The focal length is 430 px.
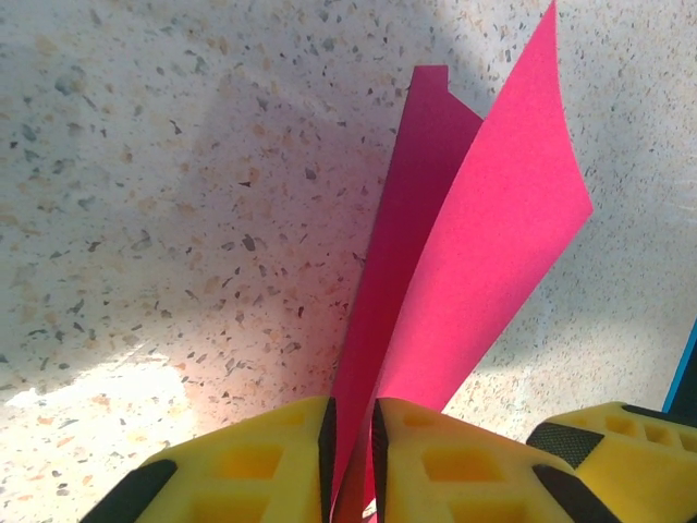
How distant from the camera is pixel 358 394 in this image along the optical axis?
6.02 inches

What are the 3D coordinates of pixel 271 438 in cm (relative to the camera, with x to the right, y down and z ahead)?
(-1.3, 2.9, 6.9)

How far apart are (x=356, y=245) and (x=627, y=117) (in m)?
0.201

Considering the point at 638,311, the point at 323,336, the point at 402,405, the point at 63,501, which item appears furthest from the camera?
the point at 638,311

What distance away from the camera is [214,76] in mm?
99

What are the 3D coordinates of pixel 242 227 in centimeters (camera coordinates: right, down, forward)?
(-2.8, -0.9, 11.4)

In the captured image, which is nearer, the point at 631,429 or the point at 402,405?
the point at 402,405

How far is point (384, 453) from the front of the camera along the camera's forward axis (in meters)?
0.069

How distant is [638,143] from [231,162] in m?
0.262

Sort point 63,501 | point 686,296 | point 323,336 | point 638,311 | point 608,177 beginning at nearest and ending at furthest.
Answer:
point 63,501
point 323,336
point 608,177
point 638,311
point 686,296

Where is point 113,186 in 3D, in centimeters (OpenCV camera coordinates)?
(-5.2, -1.6, 9.2)

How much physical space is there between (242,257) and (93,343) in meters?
0.041

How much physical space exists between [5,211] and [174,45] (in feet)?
0.160

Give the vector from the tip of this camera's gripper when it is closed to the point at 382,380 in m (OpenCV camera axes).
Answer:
(0.012, 0.010, 0.065)

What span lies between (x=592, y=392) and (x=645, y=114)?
208 millimetres

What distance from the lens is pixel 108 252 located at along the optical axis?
0.095m

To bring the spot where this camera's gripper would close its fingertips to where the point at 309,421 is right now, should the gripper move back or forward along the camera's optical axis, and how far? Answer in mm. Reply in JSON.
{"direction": "back", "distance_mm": 17}

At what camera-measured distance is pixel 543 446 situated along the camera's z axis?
0.163 metres

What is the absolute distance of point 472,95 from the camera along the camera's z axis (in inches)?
6.10

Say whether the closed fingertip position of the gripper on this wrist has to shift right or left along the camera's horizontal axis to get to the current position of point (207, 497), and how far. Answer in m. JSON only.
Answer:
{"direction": "left", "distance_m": 0.020}

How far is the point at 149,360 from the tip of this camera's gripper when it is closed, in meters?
0.055

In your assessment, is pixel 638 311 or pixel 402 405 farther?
pixel 638 311

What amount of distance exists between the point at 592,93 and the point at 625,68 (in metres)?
0.034

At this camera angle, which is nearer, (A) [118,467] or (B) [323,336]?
(A) [118,467]

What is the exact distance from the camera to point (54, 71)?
0.081 metres

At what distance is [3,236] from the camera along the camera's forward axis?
0.083 meters

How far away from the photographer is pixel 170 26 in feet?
0.298
